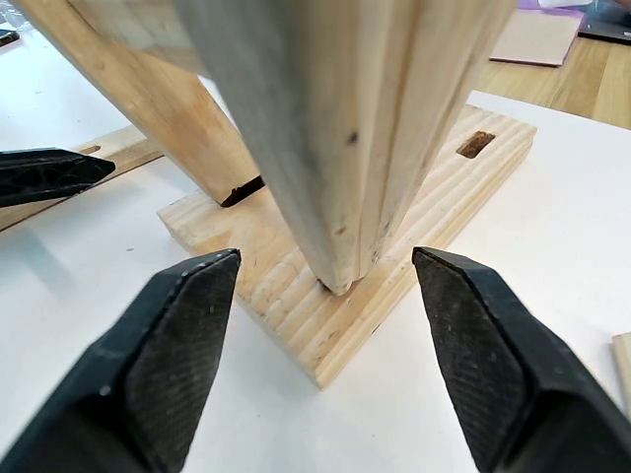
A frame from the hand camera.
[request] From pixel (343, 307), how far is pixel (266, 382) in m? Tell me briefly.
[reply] About 0.049 m apart.
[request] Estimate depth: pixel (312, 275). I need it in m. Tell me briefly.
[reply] About 0.144 m from the camera.
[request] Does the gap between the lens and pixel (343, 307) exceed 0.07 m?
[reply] Yes.
